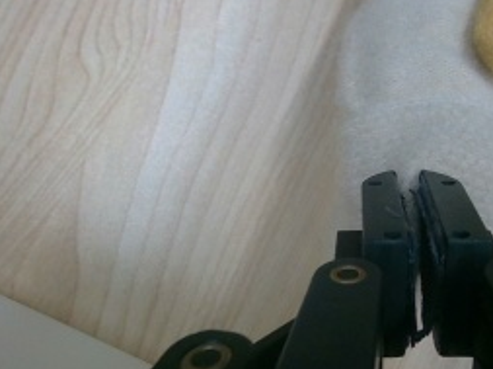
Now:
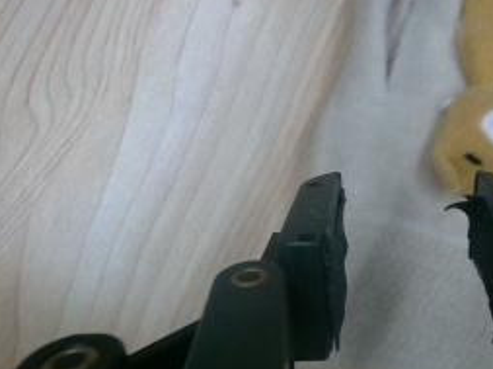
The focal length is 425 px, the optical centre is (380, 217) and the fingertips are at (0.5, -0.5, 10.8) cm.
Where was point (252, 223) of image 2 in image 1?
[292, 167]
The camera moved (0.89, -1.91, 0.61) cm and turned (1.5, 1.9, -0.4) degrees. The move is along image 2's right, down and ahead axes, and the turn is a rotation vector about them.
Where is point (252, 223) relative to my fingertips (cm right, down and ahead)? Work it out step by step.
Same point in image 1: (292, 167)
Lens distortion: small
Corrected for the turn = (292, 167) rotated by (-1.5, -1.9, 0.4) degrees = (278, 177)
Shift in y = 177 - 223 = -46 px
Pixels from centre = 177 - 217 = -40 px
Depth = (focal length × move down - pixels from centre × move ahead) / shift = (425 × (-1.91) - (-40) × 0.61) / (-46) = (-811.75 - (-24.4)) / (-46) = -787.35 / (-46) = 17.1 cm
Right of the camera = (x - centre x) × depth / focal length = (252 - 380) × 17.1 / 425 = -5.2 cm
Down from the camera = (y - centre y) × depth / focal length = (223 - 217) × 17.1 / 425 = 0.2 cm
Offset = (right, down, depth) - fingertips = (-5.2, 0.2, 17.1) - (0.5, -0.5, 10.8) = (-5.7, 0.7, 6.3) cm
Between the fingers? no
